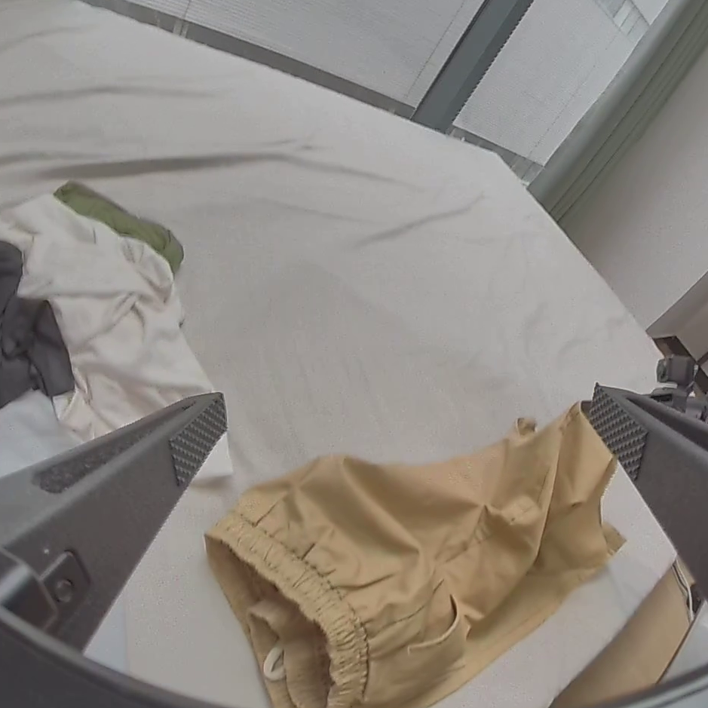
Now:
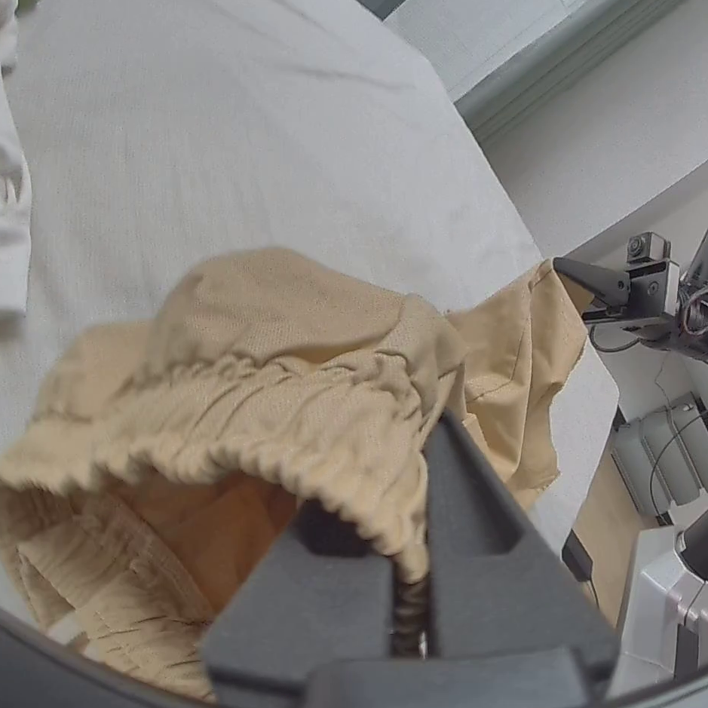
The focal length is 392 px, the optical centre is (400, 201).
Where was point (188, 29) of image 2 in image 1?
[286, 240]
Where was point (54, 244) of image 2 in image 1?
[239, 431]
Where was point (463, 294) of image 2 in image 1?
[537, 402]
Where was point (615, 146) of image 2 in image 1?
[700, 182]
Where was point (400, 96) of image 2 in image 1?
[471, 215]
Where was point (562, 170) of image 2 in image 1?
[653, 219]
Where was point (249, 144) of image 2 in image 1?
[347, 324]
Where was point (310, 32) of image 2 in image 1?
[380, 190]
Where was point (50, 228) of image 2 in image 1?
[234, 421]
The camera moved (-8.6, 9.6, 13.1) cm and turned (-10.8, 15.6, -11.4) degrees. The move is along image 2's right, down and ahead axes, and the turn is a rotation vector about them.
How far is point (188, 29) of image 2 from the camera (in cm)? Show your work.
In image 1: (286, 240)
Lens distortion: too large to triangulate
Depth by eye ~ 37.8 cm
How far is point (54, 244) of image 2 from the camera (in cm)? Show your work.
In image 1: (239, 431)
Lens distortion: too large to triangulate
Depth by eye ~ 17.6 cm
